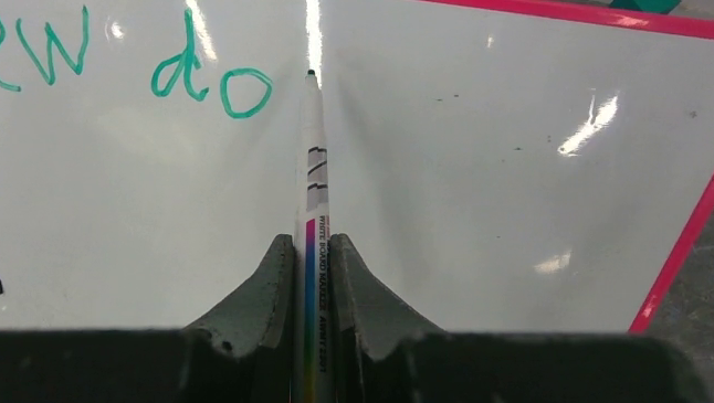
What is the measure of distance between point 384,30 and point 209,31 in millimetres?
76

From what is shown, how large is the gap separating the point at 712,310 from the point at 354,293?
40.3cm

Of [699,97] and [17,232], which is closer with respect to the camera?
[699,97]

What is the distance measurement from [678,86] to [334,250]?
0.149m

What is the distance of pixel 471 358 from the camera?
0.035 metres

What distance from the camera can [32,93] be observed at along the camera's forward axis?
0.755ft

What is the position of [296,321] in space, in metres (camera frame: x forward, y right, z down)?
(0.108, -0.014, 0.027)

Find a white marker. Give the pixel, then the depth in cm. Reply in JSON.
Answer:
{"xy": [311, 172], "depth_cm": 14.1}

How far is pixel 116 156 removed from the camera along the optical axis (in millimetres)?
239

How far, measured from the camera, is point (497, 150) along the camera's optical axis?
8.06 inches

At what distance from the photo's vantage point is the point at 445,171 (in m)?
0.213

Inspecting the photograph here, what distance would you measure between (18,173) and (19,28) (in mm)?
85

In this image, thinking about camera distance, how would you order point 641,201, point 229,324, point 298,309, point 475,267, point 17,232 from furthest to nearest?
point 17,232 → point 475,267 → point 641,201 → point 298,309 → point 229,324

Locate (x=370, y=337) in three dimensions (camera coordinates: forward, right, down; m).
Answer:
(0.074, 0.002, 0.021)

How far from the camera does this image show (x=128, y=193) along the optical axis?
0.812 feet

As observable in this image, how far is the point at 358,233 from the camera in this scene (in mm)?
233

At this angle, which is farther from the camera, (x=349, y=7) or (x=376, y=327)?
(x=349, y=7)

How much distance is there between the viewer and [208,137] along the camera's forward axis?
0.736ft
